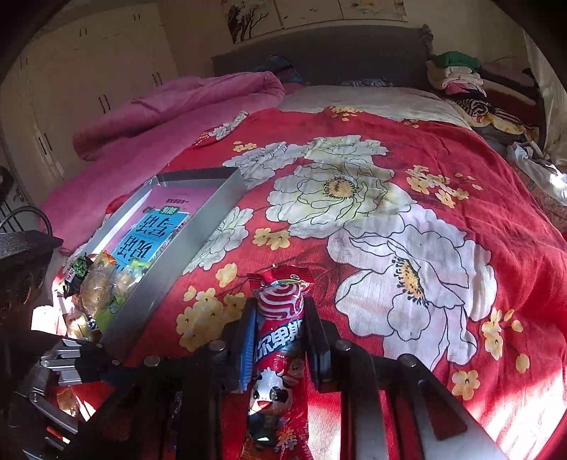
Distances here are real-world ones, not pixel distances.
Pixel (134,180) and pixel (397,282) sit about 55.9 centimetres from each other.
The estimated depth of pixel (326,390) from the camera is 6.7 centimetres.
The range from the camera to pixel (346,351) is 7.3 centimetres.
Relative to the camera, pixel (217,287) sits at a depth of 17.9 centimetres.
Pixel (272,90) sits 77.1 centimetres from the camera.
The camera sees pixel (397,282) at a depth of 13.3 centimetres.
Pixel (362,170) sits 25.0 centimetres from the camera.
